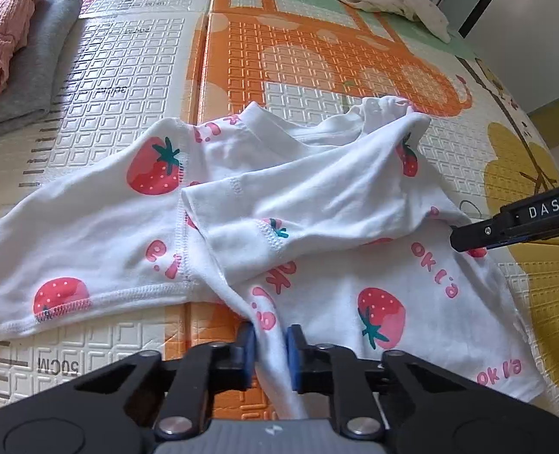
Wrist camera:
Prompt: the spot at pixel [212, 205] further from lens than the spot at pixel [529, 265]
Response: no

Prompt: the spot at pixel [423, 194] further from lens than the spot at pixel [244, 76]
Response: no

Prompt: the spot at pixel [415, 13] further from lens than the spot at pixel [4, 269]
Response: yes

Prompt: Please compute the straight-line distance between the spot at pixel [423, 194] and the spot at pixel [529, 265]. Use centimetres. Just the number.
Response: 17.8

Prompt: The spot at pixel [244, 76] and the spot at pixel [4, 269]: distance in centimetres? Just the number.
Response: 25.1

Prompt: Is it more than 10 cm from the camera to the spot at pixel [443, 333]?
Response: yes

